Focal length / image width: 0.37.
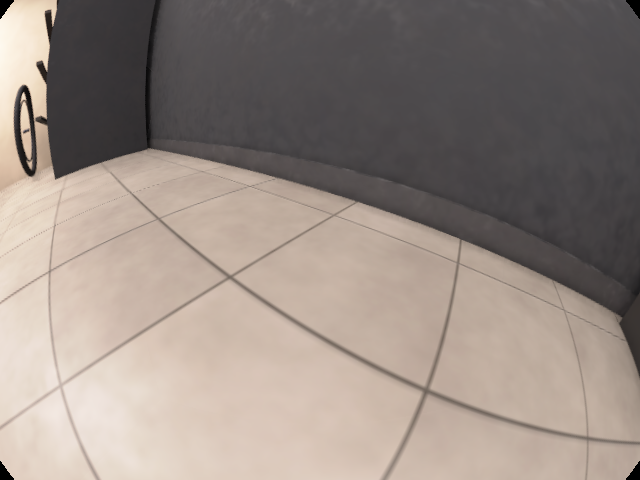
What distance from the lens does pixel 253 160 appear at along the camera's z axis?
0.82 m

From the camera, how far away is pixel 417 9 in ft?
1.11

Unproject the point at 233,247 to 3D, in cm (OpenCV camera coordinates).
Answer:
(-15.4, 1.3, 39.8)

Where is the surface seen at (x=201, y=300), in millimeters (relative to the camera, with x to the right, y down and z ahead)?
(-160, 82, 282)

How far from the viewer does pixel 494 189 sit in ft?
1.44

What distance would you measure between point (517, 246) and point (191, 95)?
146.9 cm

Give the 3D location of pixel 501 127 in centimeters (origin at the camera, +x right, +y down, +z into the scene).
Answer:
(40.8, -25.3, 37.2)

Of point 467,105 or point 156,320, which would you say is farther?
point 467,105

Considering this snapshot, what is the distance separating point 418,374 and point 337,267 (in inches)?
8.27

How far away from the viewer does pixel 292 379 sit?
20.6 centimetres

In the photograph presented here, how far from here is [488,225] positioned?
460 mm

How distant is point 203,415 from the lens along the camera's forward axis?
155mm

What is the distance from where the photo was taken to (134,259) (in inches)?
12.92

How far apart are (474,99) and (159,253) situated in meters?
0.73

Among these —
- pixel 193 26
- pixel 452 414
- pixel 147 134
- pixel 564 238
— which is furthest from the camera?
pixel 147 134

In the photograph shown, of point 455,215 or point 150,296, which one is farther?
point 455,215

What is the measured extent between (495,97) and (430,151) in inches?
8.62

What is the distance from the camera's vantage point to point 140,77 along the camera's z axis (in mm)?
1065

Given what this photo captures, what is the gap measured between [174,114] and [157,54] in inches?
25.14

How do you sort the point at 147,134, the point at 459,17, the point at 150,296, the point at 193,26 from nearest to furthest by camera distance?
the point at 150,296, the point at 459,17, the point at 193,26, the point at 147,134

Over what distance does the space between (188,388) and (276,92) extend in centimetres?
80.7

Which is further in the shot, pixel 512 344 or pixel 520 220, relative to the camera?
pixel 520 220

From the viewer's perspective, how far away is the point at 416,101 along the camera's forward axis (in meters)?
0.46
